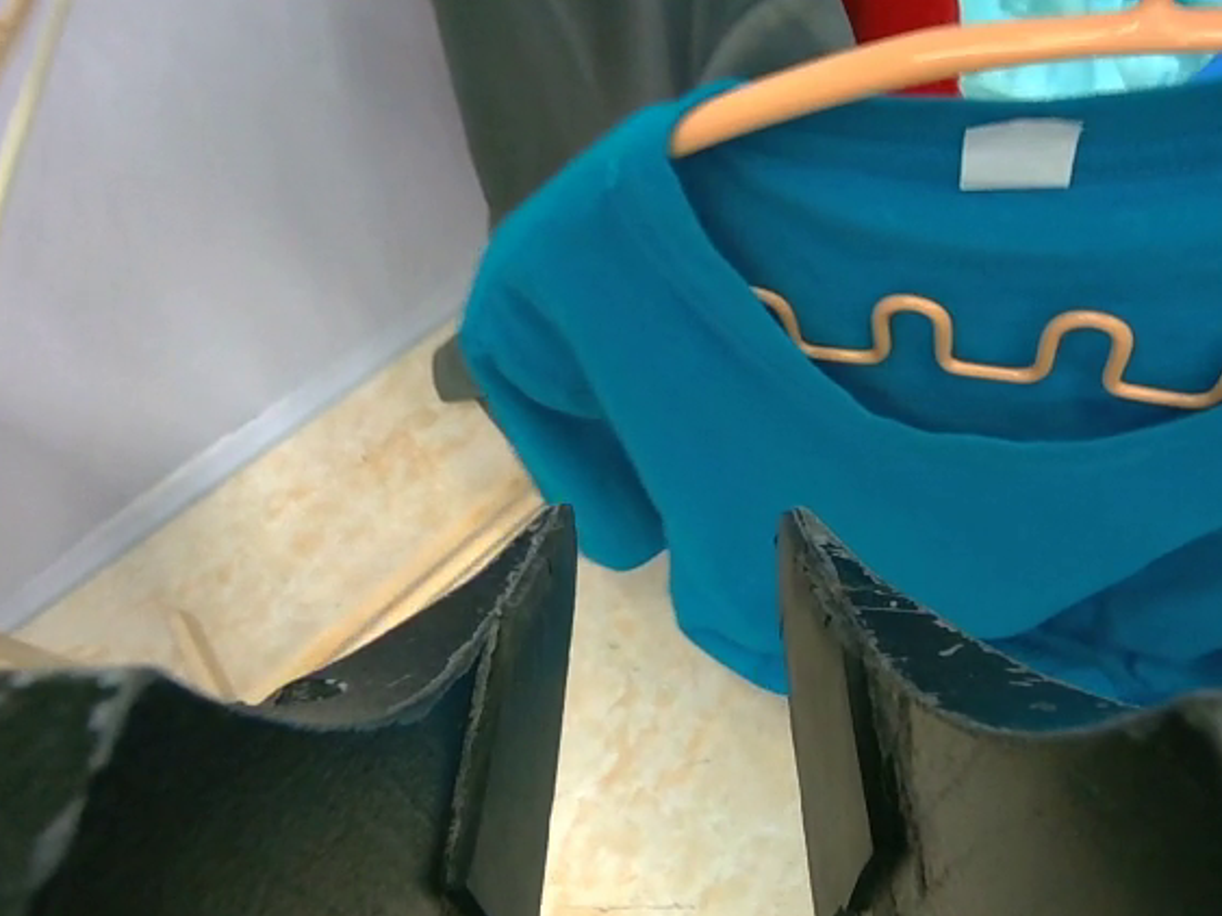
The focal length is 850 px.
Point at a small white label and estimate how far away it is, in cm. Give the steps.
Position in the image: (1021, 153)
Edge pixels: (962, 155), (1075, 155)
Span in the image = 1075 − 962 = 113 px
True span ≈ 2.5 cm
Distance = focal length × true span / span in the image = 850 × 2.5 / 113 = 18.8 cm
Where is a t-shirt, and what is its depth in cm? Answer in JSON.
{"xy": [630, 300], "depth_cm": 24.9}
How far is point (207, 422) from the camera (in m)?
0.756
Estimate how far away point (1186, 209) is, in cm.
19.5
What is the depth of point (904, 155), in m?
0.203
